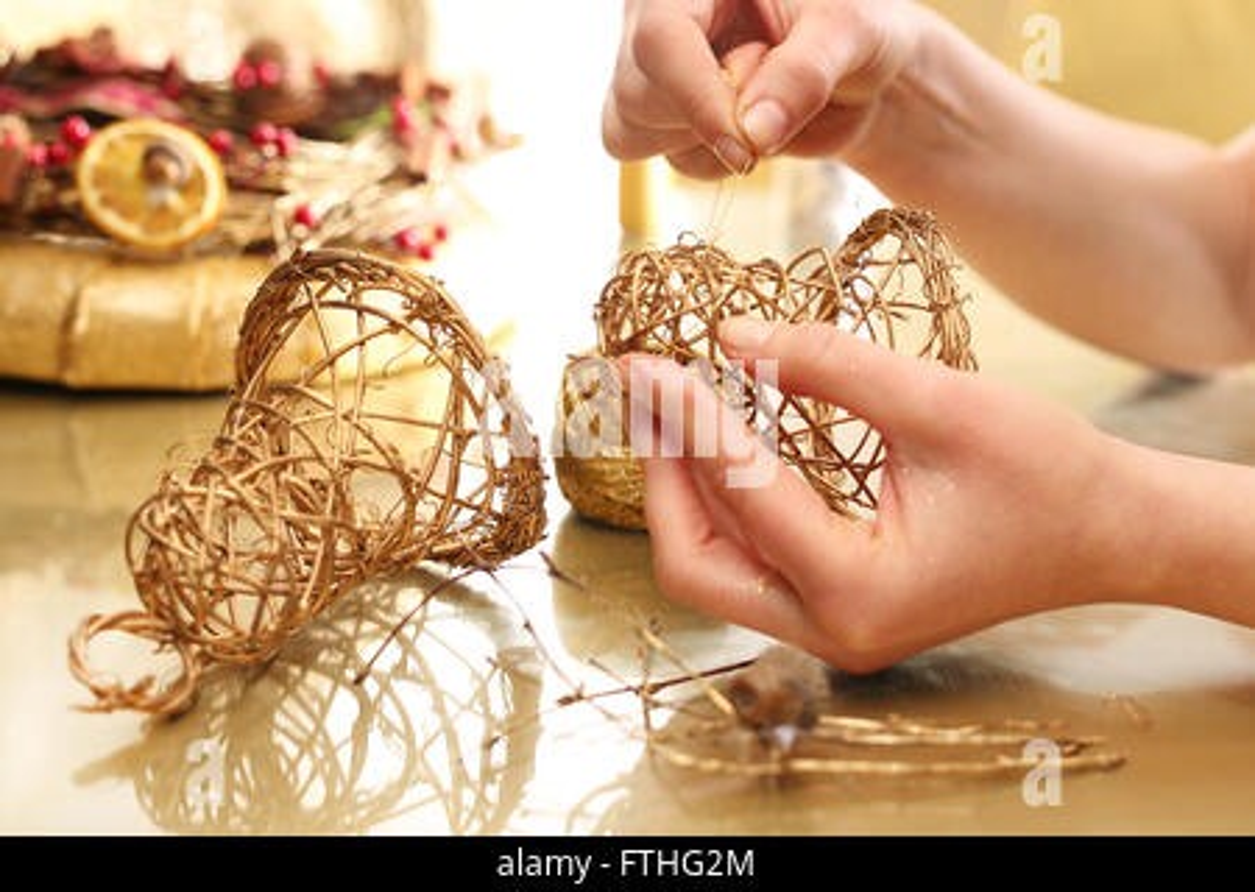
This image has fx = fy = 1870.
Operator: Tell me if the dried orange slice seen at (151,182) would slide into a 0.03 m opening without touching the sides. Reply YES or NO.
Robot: NO.
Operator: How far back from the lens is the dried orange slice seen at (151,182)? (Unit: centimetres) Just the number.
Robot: 65.9
